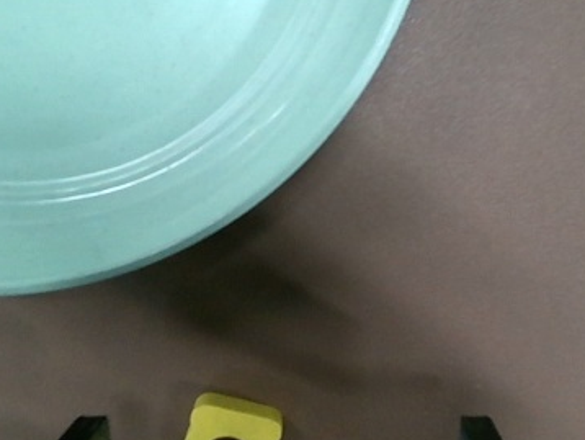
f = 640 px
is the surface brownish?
yes, it's brownish
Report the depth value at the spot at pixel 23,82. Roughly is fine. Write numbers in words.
fifteen centimetres
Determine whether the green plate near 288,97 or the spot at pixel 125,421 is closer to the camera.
the green plate near 288,97
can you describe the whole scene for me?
a pale mint-green plate with a ridged rim fills the upper left, sitting on a plain brownish surface with soft shadows. at the bottom edge there's a rounded yellow piece that's partly cut off, with dark gripper tips on either side of it.
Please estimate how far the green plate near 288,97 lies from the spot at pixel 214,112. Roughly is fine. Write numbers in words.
two centimetres
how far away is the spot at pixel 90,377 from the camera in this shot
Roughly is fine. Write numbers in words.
seventeen centimetres
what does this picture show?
it's a close-up of part of a shiny pale green plate on a brown surface, with a bit of something yellow at the bottom edge.
